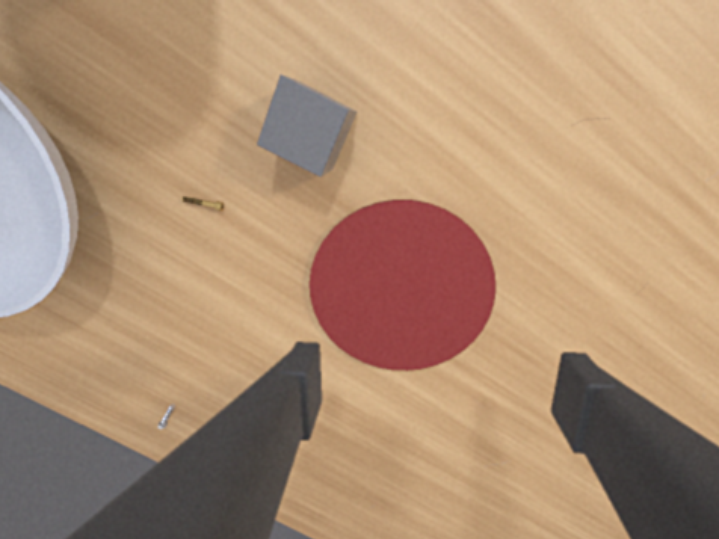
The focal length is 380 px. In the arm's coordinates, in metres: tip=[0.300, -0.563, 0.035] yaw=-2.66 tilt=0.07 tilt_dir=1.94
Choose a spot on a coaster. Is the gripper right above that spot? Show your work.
Coaster: pixel (402, 284)
Where the gripper would land: (424, 269)
Gap right in the picture ≈ -0.011 m
Gap up in the picture ≈ -0.008 m
Picture right, in the arm's axes = (cos(yaw), sin(yaw)) = (cos(-2.66), sin(-2.66)) = (-0.886, -0.463)
Picture up, in the arm's axes = (-sin(yaw), cos(yaw)) = (0.463, -0.886)
Move = gap right × picture right + gap up × picture up = -0.011 × (-0.886, -0.463) + (-0.008) × (0.463, -0.886) = (0.006, 0.012) m
New position = tip + move = (0.300, -0.563) + (0.006, 0.012) = (0.306, -0.551) m
Distance to move = √(0.006² + 0.012²) = 0.013 m
Lined up (within 0.02 m)? 0.013 < 0.02, so yes
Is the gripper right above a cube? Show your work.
Cube: pixel (305, 126)
Where the gripper would land: (424, 269)
Gap right in the picture ≈ -0.049 m
Gap up in the picture ≈ 0.066 m
Picture right, in the arm's axes = (cos(yaw), sin(yaw)) = (cos(-2.66), sin(-2.66)) = (-0.886, -0.463)
Picture up, in the arm's axes = (-sin(yaw), cos(yaw)) = (0.463, -0.886)
Move = gap right × picture right + gap up × picture up = -0.049 × (-0.886, -0.463) + 0.066 × (0.463, -0.886) = (0.074, -0.036) m
New position = tip + move = (0.300, -0.563) + (0.074, -0.036) = (0.374, -0.599) m
Distance to move = √(0.074² + (-0.036)²) = 0.082 m
Lined up (within 0.02 m)? 0.082 ≥ 0.02, so no
